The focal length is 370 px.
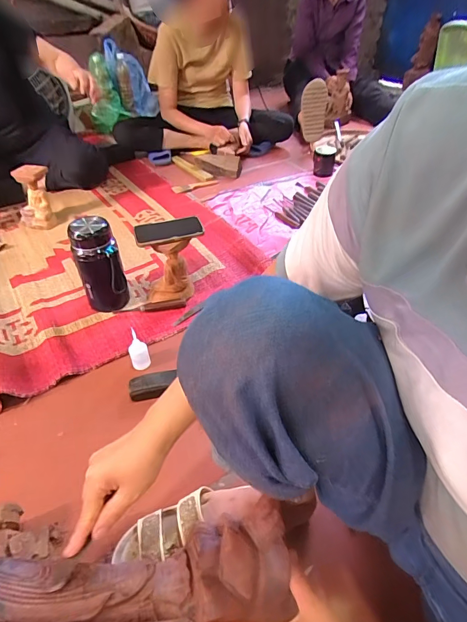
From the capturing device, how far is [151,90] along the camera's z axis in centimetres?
174.9

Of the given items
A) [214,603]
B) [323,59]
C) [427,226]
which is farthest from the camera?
[323,59]

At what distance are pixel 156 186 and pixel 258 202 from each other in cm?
40.1

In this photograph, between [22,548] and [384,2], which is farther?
[384,2]

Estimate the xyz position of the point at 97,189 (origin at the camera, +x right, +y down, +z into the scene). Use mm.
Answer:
(-500, -446, 1358)

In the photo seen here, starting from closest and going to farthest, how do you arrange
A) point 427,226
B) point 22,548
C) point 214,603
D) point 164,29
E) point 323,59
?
point 427,226
point 214,603
point 22,548
point 164,29
point 323,59

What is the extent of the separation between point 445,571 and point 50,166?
137.1 centimetres

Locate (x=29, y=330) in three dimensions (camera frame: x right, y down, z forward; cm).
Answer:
(-45.9, 4.5, 83.2)

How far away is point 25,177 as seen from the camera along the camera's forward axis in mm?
1085

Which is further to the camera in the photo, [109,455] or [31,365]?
[31,365]

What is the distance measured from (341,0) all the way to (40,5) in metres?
1.368

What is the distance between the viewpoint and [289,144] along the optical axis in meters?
1.595

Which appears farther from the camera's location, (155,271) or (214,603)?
(155,271)

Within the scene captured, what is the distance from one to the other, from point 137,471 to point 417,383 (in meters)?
0.284

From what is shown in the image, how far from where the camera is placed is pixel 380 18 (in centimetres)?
201.7

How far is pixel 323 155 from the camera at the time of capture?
139.2 cm

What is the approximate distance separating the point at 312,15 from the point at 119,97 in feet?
3.314

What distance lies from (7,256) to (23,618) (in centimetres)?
93.5

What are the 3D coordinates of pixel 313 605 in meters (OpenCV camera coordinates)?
(0.075, 0.275, 0.344)

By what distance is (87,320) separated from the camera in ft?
2.821

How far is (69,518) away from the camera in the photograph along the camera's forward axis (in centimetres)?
55.3

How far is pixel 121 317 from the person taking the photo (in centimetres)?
86.0

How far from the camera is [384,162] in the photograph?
9.32 inches
